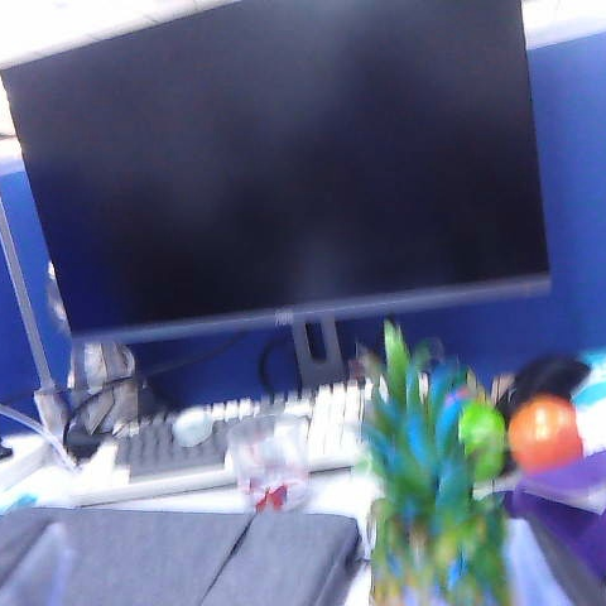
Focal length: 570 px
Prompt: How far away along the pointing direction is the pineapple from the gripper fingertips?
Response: approx. 0.13 m

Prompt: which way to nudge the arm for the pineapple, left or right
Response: right

